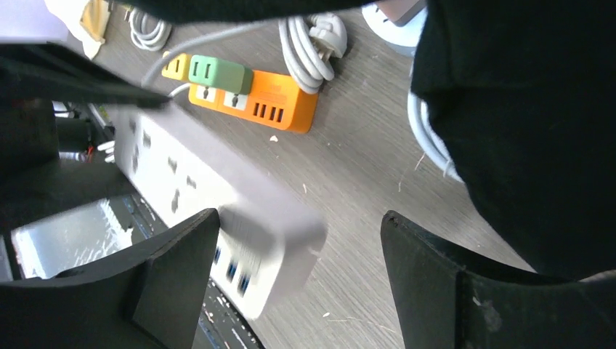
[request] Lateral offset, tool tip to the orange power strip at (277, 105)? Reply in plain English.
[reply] Best guess: 0.021 meters left.
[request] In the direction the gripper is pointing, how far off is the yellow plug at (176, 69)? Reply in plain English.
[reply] Looks like 0.195 meters.
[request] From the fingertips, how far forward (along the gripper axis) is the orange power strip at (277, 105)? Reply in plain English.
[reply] 0.155 meters in the pointing direction.
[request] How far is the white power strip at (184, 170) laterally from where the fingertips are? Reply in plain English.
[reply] About 0.059 meters left, I think.
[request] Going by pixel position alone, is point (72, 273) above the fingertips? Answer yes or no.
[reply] No.
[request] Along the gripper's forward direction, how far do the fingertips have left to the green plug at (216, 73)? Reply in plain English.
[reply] Approx. 0.163 meters.
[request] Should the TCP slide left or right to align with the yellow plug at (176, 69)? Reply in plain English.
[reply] That's left.
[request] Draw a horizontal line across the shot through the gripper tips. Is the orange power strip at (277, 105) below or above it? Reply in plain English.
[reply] In the shot, the orange power strip at (277, 105) is above the gripper tips.
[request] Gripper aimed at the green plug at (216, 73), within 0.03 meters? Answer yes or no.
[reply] no
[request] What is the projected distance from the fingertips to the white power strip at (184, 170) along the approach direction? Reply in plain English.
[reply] Roughly 0.026 meters.
